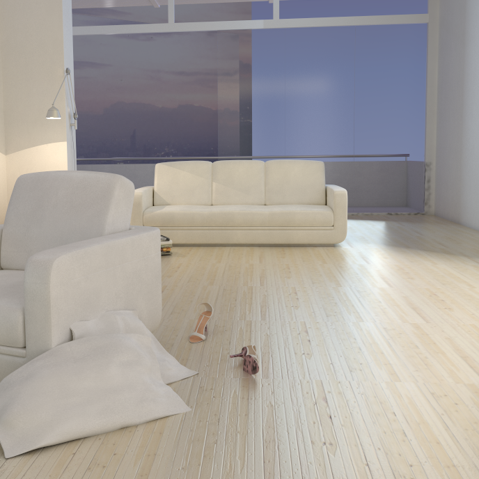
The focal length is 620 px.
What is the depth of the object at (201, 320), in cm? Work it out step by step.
Opposite edges: (207, 303), (195, 342)
Physical size ≈ 21.3 cm
Size in the image = √((207 - 195)² + (342 - 303)²) = 41 px
Distance from the camera = focal length × physical size / size in the image = 620 × 21.3 / 41 = 322.1 cm
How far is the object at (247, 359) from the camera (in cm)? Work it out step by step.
Opposite edges: (229, 356), (256, 356)
Physical size ≈ 11.9 cm
Size in the image = 256 - 229 = 27 px
Distance from the camera = focal length × physical size / size in the image = 620 × 11.9 / 27 = 273.3 cm
